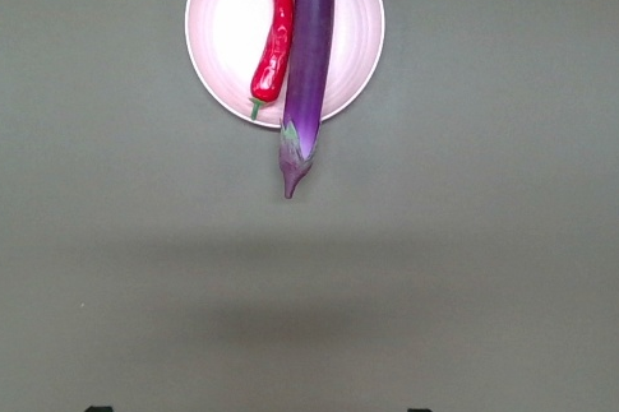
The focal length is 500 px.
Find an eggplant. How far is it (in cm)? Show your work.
Pixel: (313, 9)
Opposite edges: (289, 65), (327, 68)
Size in the image = √((327 - 289)² + (68 - 65)²) = 38 px
True size ≈ 3.6 cm
Depth = focal length × true size / size in the image = 500 × 3.6 / 38 = 47.4 cm
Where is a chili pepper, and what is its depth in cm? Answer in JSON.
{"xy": [268, 78], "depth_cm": 48.8}
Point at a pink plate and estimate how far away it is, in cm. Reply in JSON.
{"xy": [229, 12], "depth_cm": 50.2}
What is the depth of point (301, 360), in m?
0.560
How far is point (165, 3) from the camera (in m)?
0.506
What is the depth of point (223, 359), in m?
0.561
